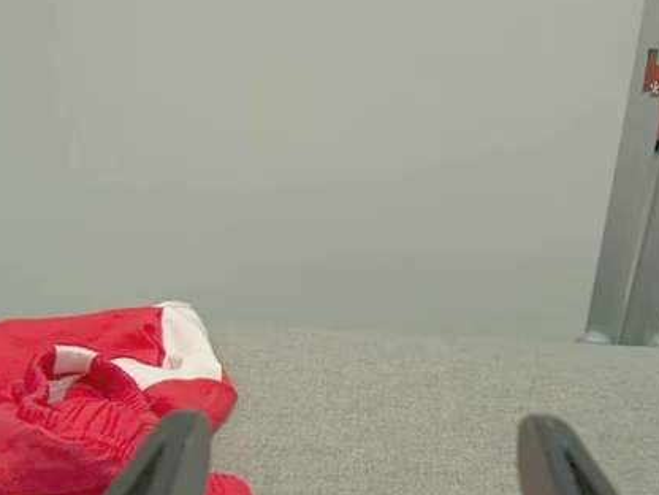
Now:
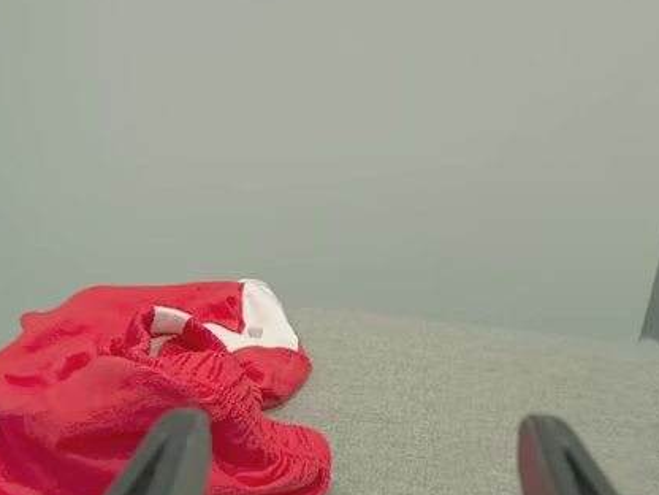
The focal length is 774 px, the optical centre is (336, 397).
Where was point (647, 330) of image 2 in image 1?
[591, 326]
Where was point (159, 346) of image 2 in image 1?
[63, 389]
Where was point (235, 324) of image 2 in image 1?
[153, 355]
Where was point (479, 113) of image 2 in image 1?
[406, 111]
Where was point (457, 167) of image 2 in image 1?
[387, 168]
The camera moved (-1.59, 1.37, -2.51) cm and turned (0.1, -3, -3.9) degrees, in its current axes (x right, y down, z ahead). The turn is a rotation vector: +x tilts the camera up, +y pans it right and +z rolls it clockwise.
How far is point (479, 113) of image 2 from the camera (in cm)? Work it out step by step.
In image 1: (406, 111)
Lens distortion: small
With the camera's turn undone = (406, 111) rotated by (-0.1, 3, 3.9) degrees = (466, 117)
Parallax in x = 466 - 479 = -13 px
Pixels from centre = 466 - 336 = 130 px
Depth = (focal length * move right - pixels from centre * move ahead) / parallax = (774 * (-1.59) - 130 * (-2.51)) / (-13) = (-1230.66 - (-326.3)) / (-13) = -904.36 / (-13) = 69.6 cm
